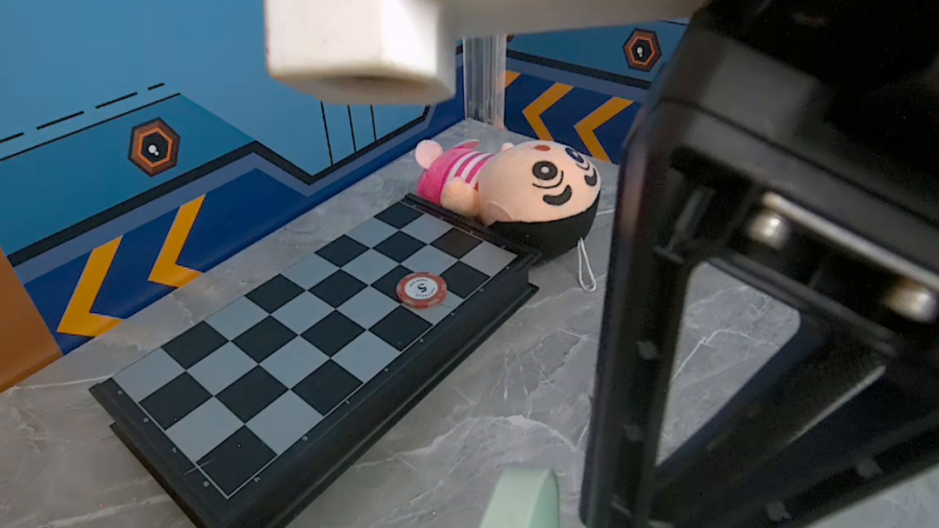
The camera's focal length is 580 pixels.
<question>Suppose the chessboard located at 258,404 gets flicked horizontally so it leaves the picture as soon as possible. Does it go left or right? Format: JSON</question>
<answer>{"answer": "left"}</answer>
<question>If the photo were rotated a quarter turn counterclockwise, would the chessboard located at 258,404 end up nearer the top or bottom? Format: JSON</question>
<answer>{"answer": "bottom"}</answer>
